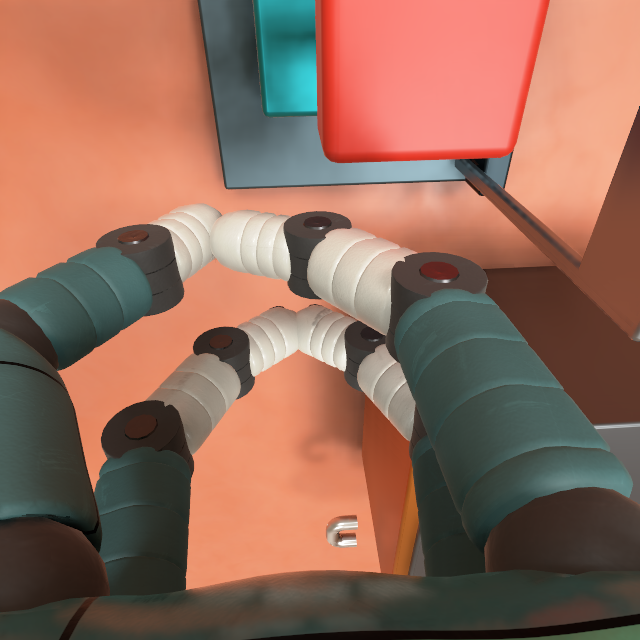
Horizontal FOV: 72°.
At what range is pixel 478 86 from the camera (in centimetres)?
10.2

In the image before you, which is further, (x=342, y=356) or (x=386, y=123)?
(x=342, y=356)

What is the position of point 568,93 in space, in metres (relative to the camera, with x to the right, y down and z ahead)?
(0.126, -0.115, 0.223)

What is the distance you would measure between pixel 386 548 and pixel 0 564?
265 mm

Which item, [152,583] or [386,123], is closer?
[152,583]

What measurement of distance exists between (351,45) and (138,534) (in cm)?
10.8

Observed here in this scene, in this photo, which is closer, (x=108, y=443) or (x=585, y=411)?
(x=108, y=443)

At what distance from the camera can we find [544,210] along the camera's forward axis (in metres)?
0.260

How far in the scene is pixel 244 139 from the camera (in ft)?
0.707

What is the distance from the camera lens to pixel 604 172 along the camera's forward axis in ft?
0.815

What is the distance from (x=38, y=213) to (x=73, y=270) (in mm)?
197

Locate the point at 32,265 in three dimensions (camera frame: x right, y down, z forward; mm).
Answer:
(-171, -32, 261)

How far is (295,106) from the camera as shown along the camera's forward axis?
0.181 meters

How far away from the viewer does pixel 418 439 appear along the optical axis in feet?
0.345

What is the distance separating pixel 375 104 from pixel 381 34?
14 mm

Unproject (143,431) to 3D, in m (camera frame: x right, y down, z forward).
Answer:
(-0.040, 0.025, 0.099)

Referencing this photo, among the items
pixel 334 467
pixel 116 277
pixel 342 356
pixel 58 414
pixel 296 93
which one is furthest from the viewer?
pixel 334 467

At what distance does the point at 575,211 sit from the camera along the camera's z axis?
0.261 meters

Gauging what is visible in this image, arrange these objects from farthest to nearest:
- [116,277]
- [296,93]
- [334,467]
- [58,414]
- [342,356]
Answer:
1. [334,467]
2. [296,93]
3. [342,356]
4. [116,277]
5. [58,414]

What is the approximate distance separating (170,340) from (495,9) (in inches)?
10.30

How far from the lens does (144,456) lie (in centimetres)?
9.3

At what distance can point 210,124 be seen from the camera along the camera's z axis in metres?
0.222

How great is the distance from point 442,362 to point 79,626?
0.051 m
